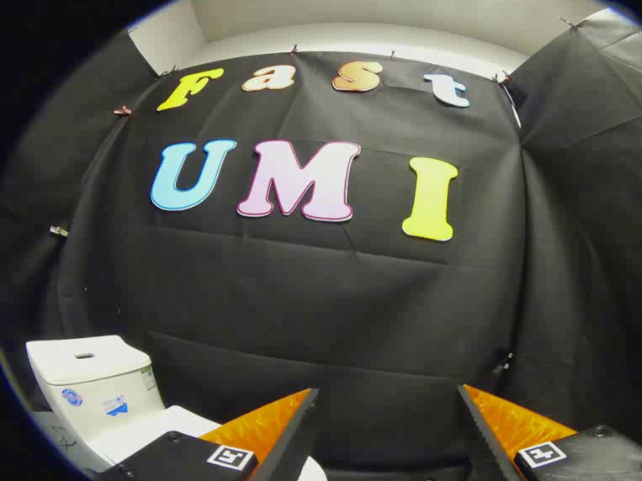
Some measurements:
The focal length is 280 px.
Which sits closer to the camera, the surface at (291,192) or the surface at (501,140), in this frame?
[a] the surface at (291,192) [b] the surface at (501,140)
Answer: a
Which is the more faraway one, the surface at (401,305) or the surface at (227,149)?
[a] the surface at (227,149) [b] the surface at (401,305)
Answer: a
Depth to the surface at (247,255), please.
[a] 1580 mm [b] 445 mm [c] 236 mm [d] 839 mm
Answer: d
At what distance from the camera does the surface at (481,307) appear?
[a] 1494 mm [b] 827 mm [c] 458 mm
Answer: b
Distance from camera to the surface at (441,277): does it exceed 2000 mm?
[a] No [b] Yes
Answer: a
